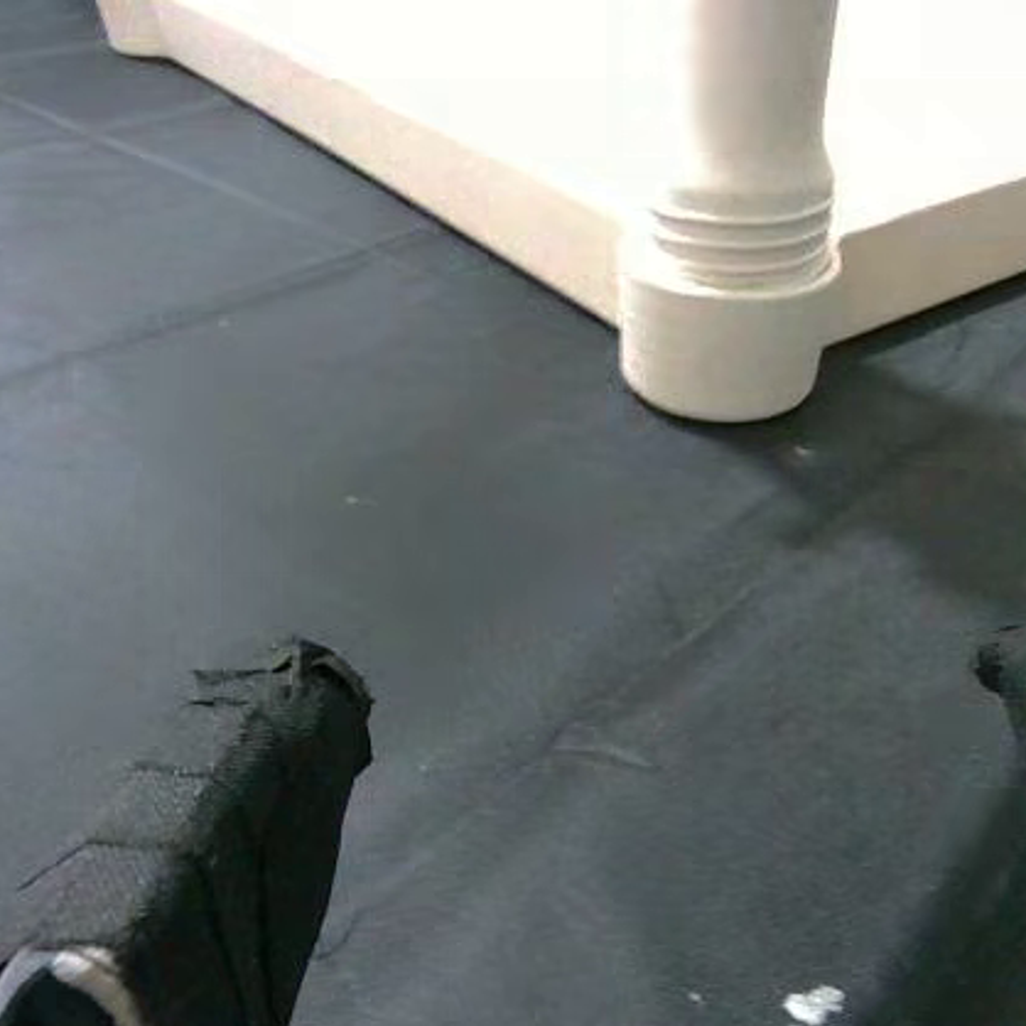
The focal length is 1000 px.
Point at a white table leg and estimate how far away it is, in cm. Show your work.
Location: (730, 256)
Edge pixels: (646, 211), (830, 211)
Span in pixels = 830 - 646 = 184 px
True span ≈ 4.2 cm
Distance from the camera = focal length · true span / span in pixels = 1000 · 4.2 / 184 = 22.8 cm
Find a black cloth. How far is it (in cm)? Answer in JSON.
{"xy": [177, 393], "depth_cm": 26.1}
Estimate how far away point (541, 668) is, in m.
0.18
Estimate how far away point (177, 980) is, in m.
0.07
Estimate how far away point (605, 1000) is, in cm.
13.6
